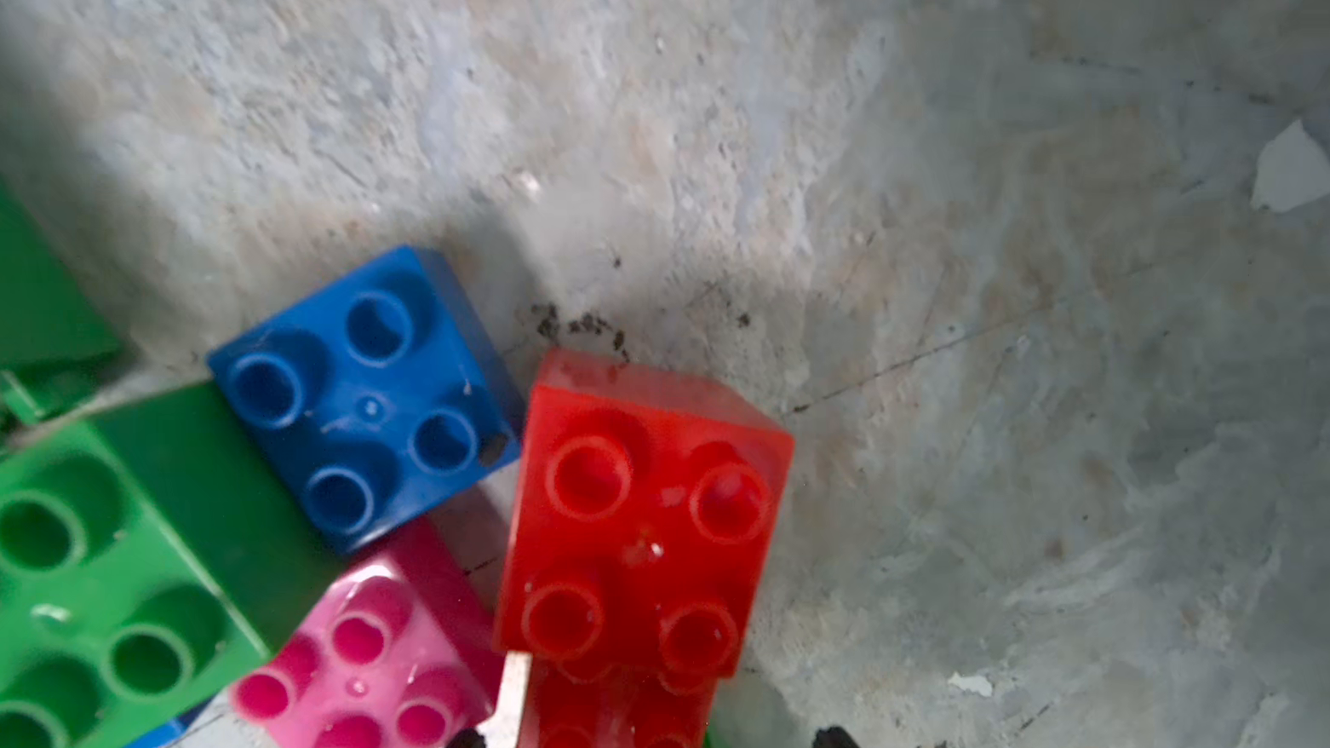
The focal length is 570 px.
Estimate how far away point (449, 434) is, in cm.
8.1
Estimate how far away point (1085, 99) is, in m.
0.10
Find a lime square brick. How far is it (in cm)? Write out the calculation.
Location: (119, 569)
Edge pixels: (9, 458), (169, 720)
Span in the image = √((169 − 9)² + (720 − 458)²) = 307 px
Real span ≈ 3.0 cm
Distance from the camera = focal length × real span ÷ span in the image = 570 × 3.0 ÷ 307 = 5.6 cm
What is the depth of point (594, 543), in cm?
6.7
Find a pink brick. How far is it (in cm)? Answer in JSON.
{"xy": [386, 676], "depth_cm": 9.0}
